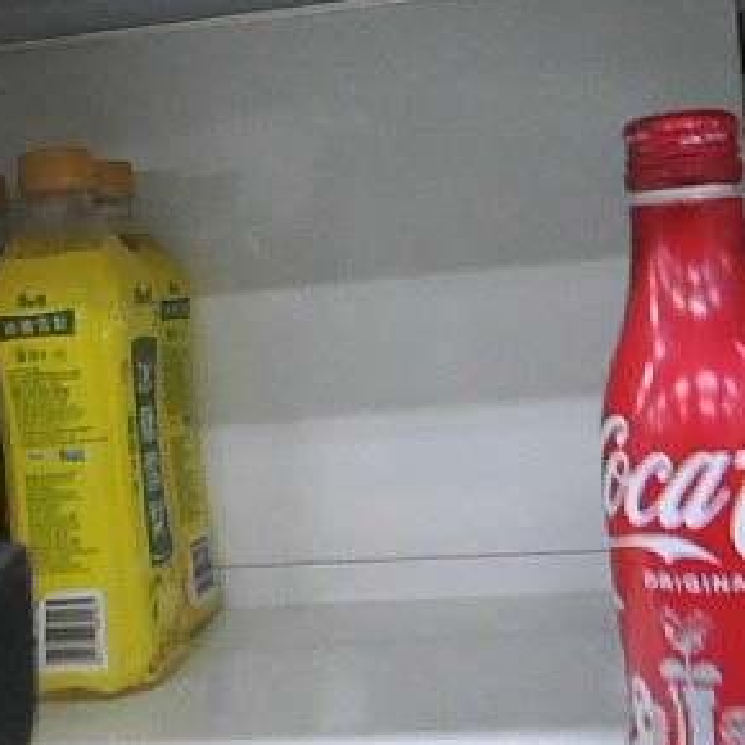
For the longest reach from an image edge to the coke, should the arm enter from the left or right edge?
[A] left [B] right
A
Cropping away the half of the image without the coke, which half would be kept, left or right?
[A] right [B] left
A
